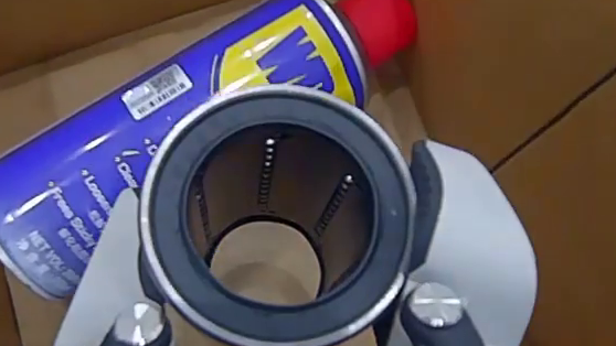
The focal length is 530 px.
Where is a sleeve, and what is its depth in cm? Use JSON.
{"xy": [172, 229], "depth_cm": 9.7}
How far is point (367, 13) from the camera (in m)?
0.219
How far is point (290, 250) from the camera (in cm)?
24.9
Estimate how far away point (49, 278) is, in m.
0.189
